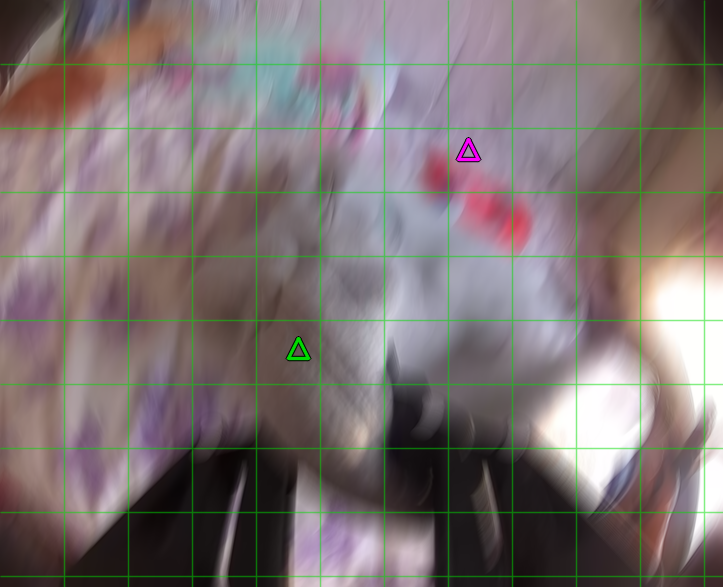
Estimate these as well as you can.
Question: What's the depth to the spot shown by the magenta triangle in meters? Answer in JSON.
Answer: {"estimate_m": 0.658}

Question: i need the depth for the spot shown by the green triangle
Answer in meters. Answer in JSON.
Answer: {"estimate_m": 0.081}

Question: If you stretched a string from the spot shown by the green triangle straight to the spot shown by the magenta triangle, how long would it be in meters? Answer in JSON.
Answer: {"estimate_m": 0.791}

